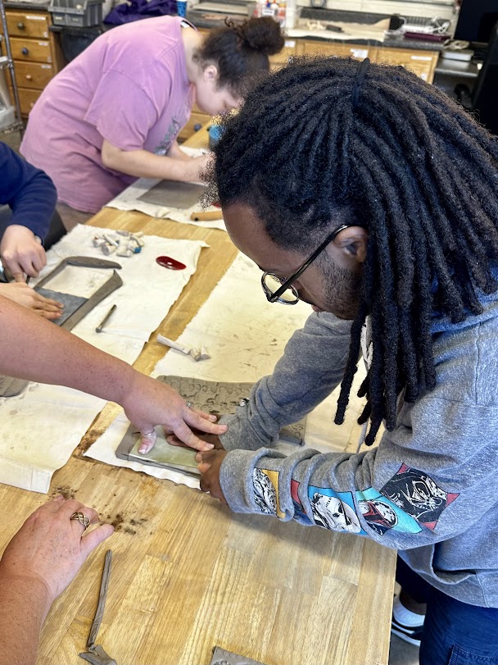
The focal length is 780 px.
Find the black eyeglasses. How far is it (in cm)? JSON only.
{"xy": [286, 286], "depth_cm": 100.3}
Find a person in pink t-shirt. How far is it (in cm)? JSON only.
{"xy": [138, 102], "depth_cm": 176.1}
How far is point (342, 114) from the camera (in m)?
0.903
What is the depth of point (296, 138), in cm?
90.3
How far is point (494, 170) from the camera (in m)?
0.916
